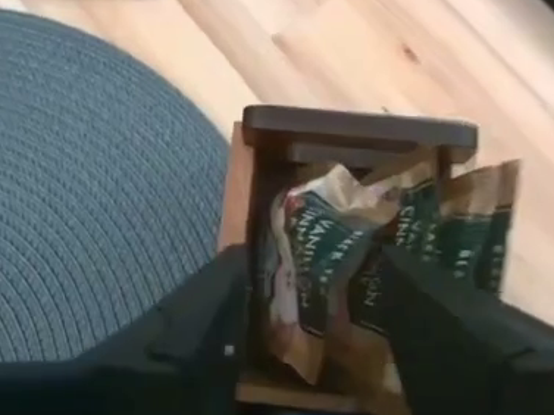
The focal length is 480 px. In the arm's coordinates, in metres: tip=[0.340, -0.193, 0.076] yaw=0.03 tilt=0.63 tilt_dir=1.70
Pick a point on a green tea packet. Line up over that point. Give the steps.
Green tea packet: pixel (310, 267)
Where the gripper would land: (316, 272)
Error right in the image ≈ -0.001 m
Error up in the image ≈ 0.002 m
Image right, in the arm's axes = (cos(yaw), sin(yaw)) = (cos(0.03), sin(0.03)) = (1.000, 0.030)
Image up, in the arm's axes = (-sin(yaw), cos(yaw)) = (-0.030, 1.000)
Move = error right × image right + error up × image up = -0.001 × (1.000, 0.030) + 0.002 × (-0.030, 1.000) = (-0.001, 0.002) m
Goal = tip + move = (0.340, -0.193) + (-0.001, 0.002) = (0.339, -0.191) m
Length of the move = √((-0.001)² + 0.002²) = 0.002 m
Lined up before the move (within 0.02 m)? 0.002 < 0.02, so yes
